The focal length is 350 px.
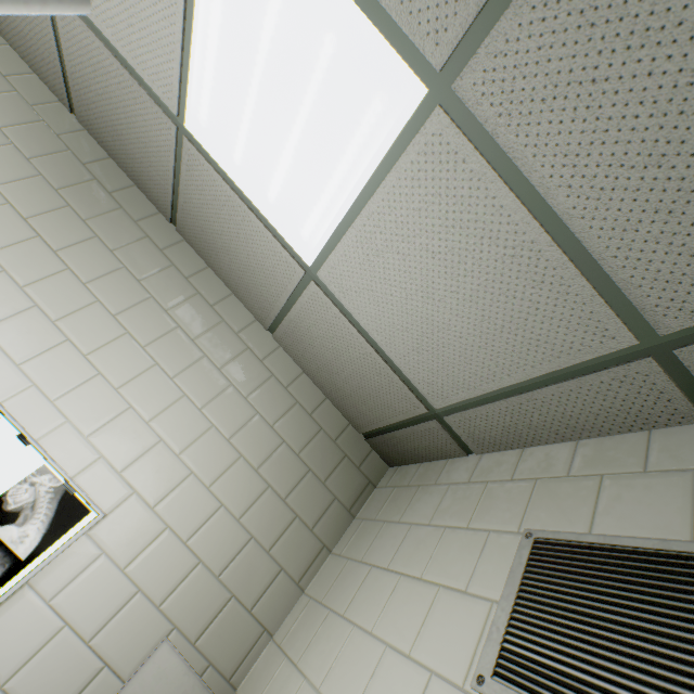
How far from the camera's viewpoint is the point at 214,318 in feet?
7.64

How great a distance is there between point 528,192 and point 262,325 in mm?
1855

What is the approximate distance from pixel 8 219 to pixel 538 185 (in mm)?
2691

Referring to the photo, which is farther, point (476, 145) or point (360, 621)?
point (360, 621)

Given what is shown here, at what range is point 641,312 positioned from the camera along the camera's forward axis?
1.02 m

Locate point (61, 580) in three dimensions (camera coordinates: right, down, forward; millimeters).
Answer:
(-1286, 1052, 1562)

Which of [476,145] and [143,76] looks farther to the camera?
[143,76]

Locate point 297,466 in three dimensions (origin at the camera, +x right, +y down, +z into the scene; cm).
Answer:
(-32, 77, 223)

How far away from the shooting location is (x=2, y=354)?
1756 mm

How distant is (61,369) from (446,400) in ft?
6.65

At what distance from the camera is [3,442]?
1.57 m

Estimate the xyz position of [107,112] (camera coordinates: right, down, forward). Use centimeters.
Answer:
(-145, -143, 211)

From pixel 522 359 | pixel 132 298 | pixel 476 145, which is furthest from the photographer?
pixel 132 298

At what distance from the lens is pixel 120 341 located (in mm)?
2023

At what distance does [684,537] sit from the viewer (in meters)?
0.88

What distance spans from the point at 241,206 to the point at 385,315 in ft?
3.20

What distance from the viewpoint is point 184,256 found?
7.86ft

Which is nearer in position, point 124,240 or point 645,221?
point 645,221

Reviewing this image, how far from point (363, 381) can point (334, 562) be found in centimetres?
106

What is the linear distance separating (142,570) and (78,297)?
1517 mm

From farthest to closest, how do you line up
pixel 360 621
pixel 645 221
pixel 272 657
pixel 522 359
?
pixel 272 657
pixel 360 621
pixel 522 359
pixel 645 221

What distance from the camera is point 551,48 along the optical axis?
32.4 inches

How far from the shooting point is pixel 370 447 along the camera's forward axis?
8.25 ft
